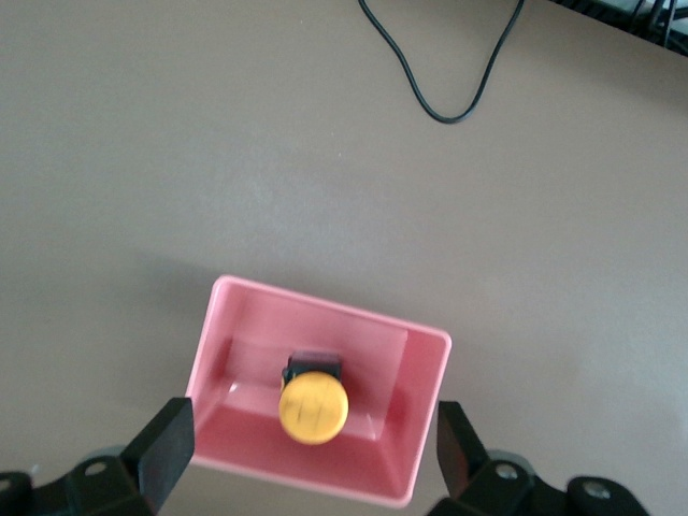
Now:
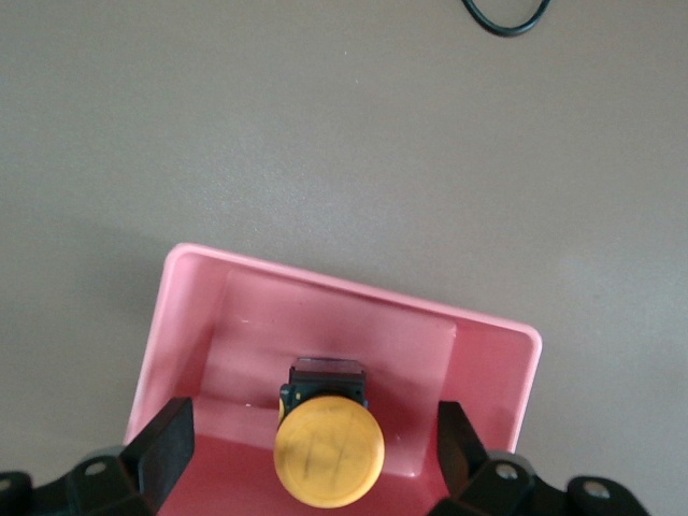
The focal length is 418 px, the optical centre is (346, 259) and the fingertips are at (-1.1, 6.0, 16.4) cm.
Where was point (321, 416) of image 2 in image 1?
[309, 384]
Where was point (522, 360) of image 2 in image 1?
[440, 355]
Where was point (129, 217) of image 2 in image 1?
[175, 249]
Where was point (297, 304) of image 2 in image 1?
[295, 314]
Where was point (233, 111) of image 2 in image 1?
[251, 174]
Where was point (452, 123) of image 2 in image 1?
[407, 185]
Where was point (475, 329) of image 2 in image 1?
[418, 334]
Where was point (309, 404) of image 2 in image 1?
[301, 377]
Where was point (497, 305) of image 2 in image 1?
[437, 317]
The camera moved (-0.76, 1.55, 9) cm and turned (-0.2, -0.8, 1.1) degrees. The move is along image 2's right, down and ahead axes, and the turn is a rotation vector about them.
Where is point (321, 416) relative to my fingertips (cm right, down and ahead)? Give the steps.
Same point in image 1: (309, 384)
Lens distortion: small
With the camera's turn undone = (309, 384) rotated by (0.2, 0.8, -1.1) degrees = (317, 383)
Shift in y = 383 - 416 = -33 px
Pixels from centre = 383 - 259 = 124 px
Depth = (focal length × move down - pixels from centre × move ahead) / shift = (418 × 1.55 - 124 × 9) / (-33) = (647.9 - 1116) / (-33) = -468.1 / (-33) = 14.2 cm
Right of the camera = (x - centre x) × depth / focal length = (321 - 346) × 14.2 / 418 = -0.8 cm
Down from the camera = (y - centre y) × depth / focal length = (416 - 259) × 14.2 / 418 = 5.3 cm
From the fingertips = (right, down, depth) - fingertips = (-0.8, 5.3, 14.2) - (-1.1, 6.0, 16.4) = (0.3, -0.7, -2.2) cm
Would the fingertips close on that exact spot? yes
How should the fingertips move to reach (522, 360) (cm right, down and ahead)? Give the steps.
Same point in image 1: (440, 355)
Lens distortion: small
With the camera's turn undone = (440, 355) rotated by (0.2, 0.8, -1.1) degrees = (448, 352)
Shift in x = 448 - 522 = -74 px
Pixels from centre = 448 - 346 = 102 px
Depth = (focal length × move right - pixels from centre × move ahead) / shift = (418 × (-0.76) - 102 × 9) / (-74) = (-317.68 - 918) / (-74) = -1235.68 / (-74) = 16.7 cm
Right of the camera = (x - centre x) × depth / focal length = (522 - 346) × 16.7 / 418 = 7.0 cm
Down from the camera = (y - centre y) × depth / focal length = (360 - 259) × 16.7 / 418 = 4.0 cm
From the fingertips = (right, down, depth) - fingertips = (7.0, 4.0, 16.7) - (-1.1, 6.0, 16.4) = (8.1, -2.0, 0.3) cm
Would the fingertips close on that exact spot? no
